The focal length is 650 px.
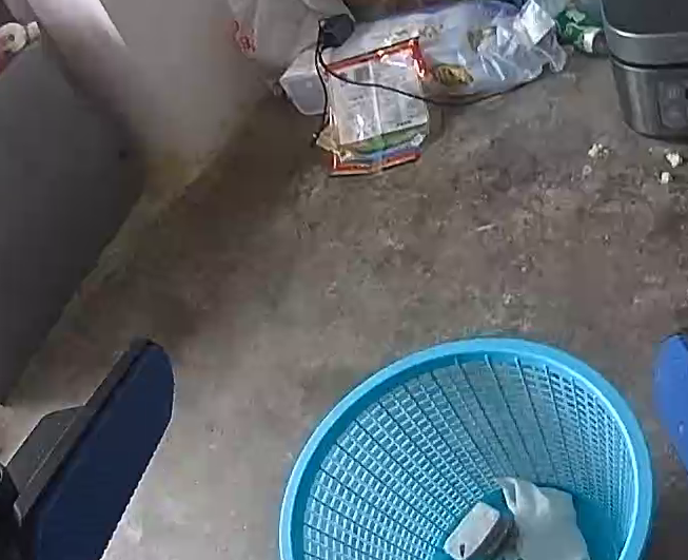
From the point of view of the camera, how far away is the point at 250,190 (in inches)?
46.75

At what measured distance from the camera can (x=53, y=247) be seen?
1.167 metres

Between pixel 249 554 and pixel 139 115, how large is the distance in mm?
946

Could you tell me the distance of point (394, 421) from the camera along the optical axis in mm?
512

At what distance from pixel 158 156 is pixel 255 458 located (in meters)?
0.828

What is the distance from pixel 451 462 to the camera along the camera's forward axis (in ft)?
1.828

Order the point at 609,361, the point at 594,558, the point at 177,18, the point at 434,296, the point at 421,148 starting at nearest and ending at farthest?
1. the point at 594,558
2. the point at 609,361
3. the point at 434,296
4. the point at 421,148
5. the point at 177,18

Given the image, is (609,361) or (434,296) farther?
(434,296)

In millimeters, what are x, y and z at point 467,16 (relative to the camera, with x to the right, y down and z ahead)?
(220, -474, 1090)

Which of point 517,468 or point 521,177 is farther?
point 521,177

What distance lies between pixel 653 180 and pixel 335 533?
603 millimetres

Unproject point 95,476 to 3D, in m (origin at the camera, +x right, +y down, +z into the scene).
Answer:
(-0.039, 0.032, 0.094)

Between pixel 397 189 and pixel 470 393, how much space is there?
0.548 metres

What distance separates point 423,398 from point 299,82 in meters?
0.852

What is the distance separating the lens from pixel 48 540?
0.080m

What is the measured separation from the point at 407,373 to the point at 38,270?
907 millimetres

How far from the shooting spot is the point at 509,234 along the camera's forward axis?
83.6 cm

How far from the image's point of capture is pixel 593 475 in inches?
19.42

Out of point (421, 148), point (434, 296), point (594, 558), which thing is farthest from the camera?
point (421, 148)

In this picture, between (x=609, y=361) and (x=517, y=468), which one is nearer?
(x=517, y=468)

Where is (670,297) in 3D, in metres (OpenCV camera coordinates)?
(0.360, 0.030, 0.660)

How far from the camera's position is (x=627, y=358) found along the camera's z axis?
0.640 meters

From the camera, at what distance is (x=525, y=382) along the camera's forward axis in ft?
1.535
